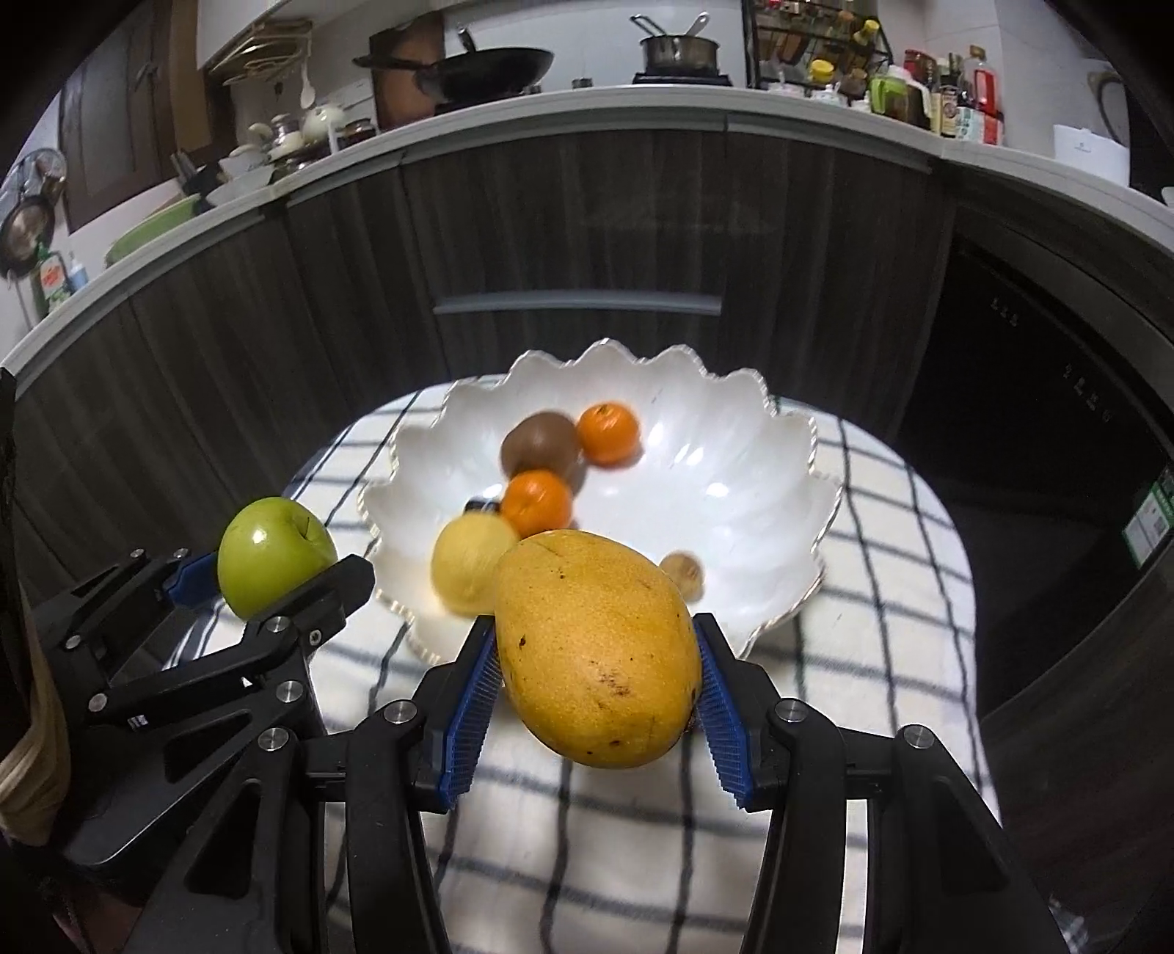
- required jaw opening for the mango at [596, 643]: 4 cm
